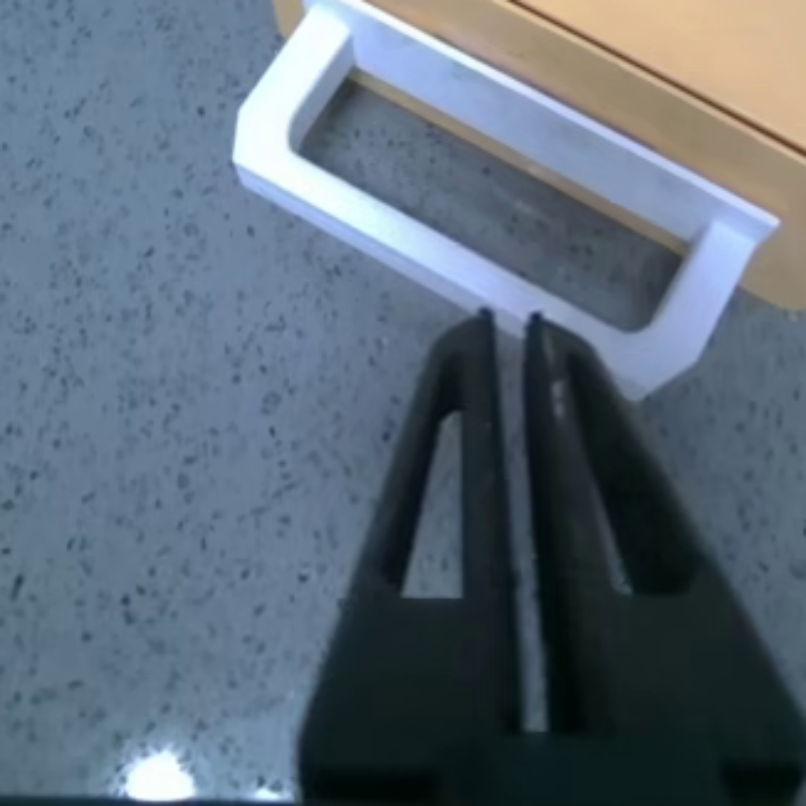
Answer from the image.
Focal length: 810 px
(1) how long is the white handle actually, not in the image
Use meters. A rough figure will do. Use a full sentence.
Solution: A ruler laid along the white handle would read about 0.15 m.
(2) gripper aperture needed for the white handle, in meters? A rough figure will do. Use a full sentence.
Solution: From the image, the width of the white handle is estimated at 0.06 m.
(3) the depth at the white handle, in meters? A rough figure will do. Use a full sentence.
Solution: From where the picture was taken, the white handle is about 0.24 m away.
